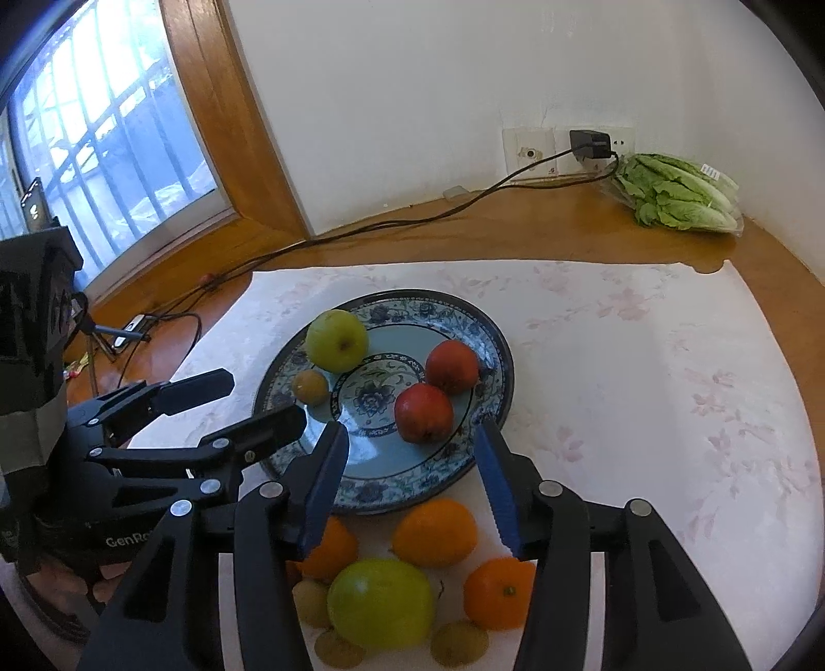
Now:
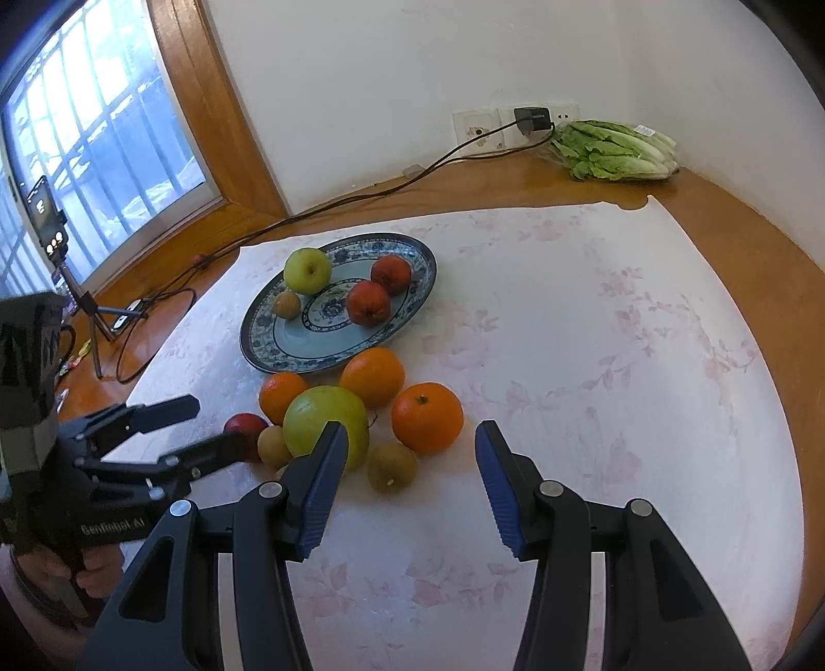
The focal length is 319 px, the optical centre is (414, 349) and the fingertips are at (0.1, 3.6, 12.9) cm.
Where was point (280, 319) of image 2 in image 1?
[302, 404]
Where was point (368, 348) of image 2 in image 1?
[430, 491]
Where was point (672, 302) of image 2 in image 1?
[758, 420]
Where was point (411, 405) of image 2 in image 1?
[494, 597]
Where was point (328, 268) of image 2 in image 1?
[364, 340]
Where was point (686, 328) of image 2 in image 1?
[768, 458]
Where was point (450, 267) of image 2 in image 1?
[523, 349]
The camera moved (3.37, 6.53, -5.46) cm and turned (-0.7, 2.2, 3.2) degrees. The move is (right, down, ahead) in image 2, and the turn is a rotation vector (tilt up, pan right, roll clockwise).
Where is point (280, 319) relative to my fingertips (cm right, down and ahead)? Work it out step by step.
Match in image 1: (302, 404)
Lens distortion: small
Without the rotation = (302, 404) rotated by (0.7, -2.2, -3.2) degrees = (292, 407)
Shift in y = 407 − 319 = 88 px
Pixels from centre = 407 − 349 = 58 px
Depth = (focal length × move down − pixels from centre × move ahead) ÷ shift = (319 × 6.53 − 58 × (-5.46)) ÷ 88 = (2083.07 − (-316.68)) ÷ 88 = 2399.75 ÷ 88 = 27.3 cm
Right of the camera ≈ -12.3 cm
Down from the camera ≈ -2.7 cm
From the fingertips = (right, down, depth) − fingertips = (-12.3, -2.7, 27.3) − (0.1, 3.6, 12.9) = (-12.4, -6.3, 14.4) cm
Between the fingers? no
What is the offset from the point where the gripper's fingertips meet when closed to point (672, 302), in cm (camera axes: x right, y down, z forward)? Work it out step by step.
Match in image 1: (758, 420)
Lens distortion: too large to triangulate
Depth by eye ≈ 17.2 cm
Right of the camera ≈ 18.6 cm
Down from the camera ≈ -3.4 cm
From the fingertips = (right, down, depth) − fingertips = (18.6, -3.4, 17.2) − (0.1, 3.6, 12.9) = (18.5, -7.0, 4.3) cm
Between the fingers? no
